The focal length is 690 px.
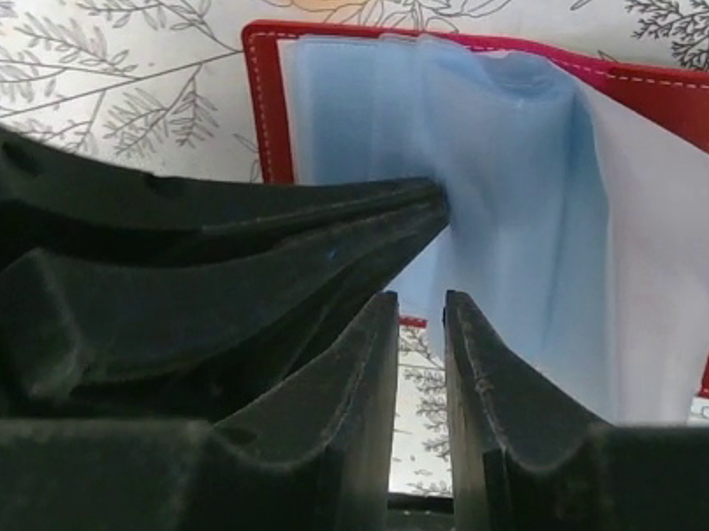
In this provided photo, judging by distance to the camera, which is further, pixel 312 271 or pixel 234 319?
pixel 312 271

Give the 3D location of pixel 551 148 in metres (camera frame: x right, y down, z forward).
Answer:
(0.051, -0.030, 0.172)

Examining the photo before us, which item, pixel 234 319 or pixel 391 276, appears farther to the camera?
pixel 391 276

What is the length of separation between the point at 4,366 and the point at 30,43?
158 millimetres

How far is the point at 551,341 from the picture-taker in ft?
0.677

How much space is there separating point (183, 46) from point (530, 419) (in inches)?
6.57

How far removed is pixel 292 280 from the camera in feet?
0.501

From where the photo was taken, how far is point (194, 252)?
14.6 cm

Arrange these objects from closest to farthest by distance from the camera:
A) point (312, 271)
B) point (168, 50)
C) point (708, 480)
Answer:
1. point (708, 480)
2. point (312, 271)
3. point (168, 50)

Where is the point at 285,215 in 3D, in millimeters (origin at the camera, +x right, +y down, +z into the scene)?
(-15, -12, 161)

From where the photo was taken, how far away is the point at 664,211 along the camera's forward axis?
0.165 meters

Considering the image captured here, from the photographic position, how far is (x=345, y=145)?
0.655 feet

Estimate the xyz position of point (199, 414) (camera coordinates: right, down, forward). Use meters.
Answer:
(-0.030, 0.029, 0.143)

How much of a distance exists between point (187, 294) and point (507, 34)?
0.101 meters

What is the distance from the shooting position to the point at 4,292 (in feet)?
0.356

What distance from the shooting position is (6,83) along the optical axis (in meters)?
0.242

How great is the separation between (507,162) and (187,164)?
0.366ft

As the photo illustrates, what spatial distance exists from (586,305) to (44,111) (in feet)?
0.623

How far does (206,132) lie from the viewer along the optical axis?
0.734 feet

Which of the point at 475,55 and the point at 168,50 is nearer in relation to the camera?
the point at 475,55

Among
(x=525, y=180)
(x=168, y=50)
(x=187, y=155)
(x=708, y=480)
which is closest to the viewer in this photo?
(x=708, y=480)

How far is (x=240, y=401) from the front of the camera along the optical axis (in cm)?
15.5
